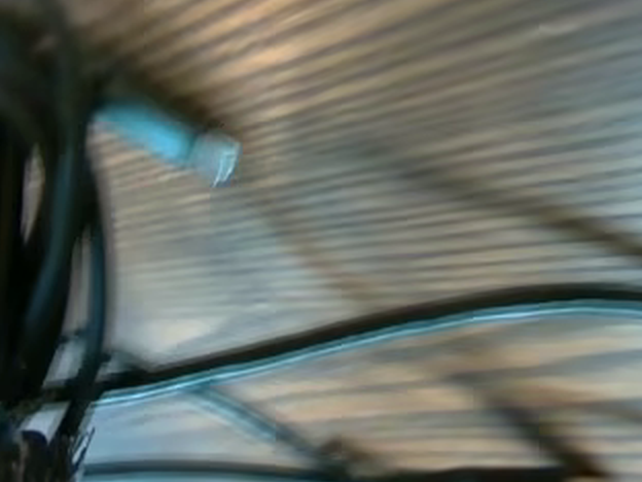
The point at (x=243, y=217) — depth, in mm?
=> 148 millimeters
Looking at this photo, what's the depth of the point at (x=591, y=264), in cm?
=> 10.5 centimeters
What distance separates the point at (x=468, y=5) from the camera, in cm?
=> 8.8 centimeters
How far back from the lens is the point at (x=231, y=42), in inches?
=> 4.6 inches
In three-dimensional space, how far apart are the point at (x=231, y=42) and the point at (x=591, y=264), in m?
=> 0.072 meters
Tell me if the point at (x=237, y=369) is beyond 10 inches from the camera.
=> no
